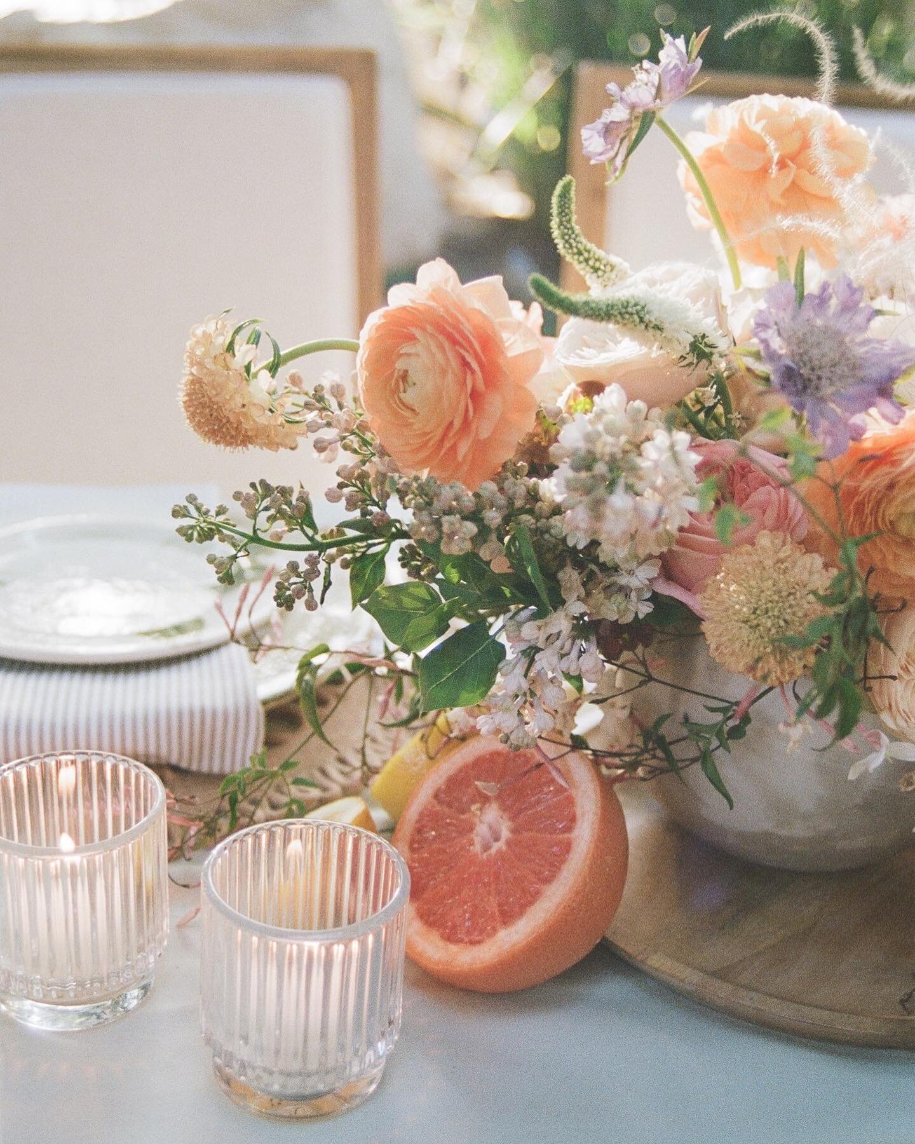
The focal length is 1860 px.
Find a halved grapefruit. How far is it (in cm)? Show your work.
Position in the image: (510, 865)
Edges: (471, 989), (542, 755)
Span in pixels = sqrt((542 - 471)**2 + (989 - 755)**2) = 245 px
True span ~ 9.3 cm
Depth = focal length * true span / span in pixels = 1860 * 9.3 / 245 = 70.6 cm
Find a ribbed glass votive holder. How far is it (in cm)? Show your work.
Position in the image: (301, 963)
Edges: (294, 1115), (310, 819)
Span in pixels = sqrt((310 - 294)**2 + (1115 - 819)**2) = 296 px
True span ~ 10.2 cm
Depth = focal length * true span / span in pixels = 1860 * 10.2 / 296 = 64.1 cm
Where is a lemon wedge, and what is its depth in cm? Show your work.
Position in the image: (412, 766)
Edges: (380, 804), (448, 722)
Span in pixels = sqrt((448 - 380)**2 + (804 - 722)**2) = 107 px
True span ~ 4.5 cm
Depth = focal length * true span / span in pixels = 1860 * 4.5 / 107 = 78.2 cm
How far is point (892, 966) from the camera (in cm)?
71.6
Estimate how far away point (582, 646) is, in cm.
67.7
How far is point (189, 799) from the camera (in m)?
0.790
